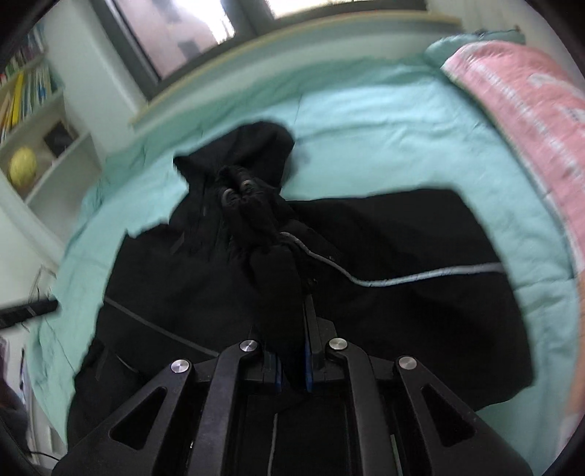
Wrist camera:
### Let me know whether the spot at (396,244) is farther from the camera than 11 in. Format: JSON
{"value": false}

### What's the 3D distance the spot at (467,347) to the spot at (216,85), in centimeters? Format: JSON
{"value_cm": 91}

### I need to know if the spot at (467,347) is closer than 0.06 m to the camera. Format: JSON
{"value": false}

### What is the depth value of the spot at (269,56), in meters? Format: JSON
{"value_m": 0.53}

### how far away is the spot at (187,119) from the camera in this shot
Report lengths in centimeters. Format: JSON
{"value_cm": 71}

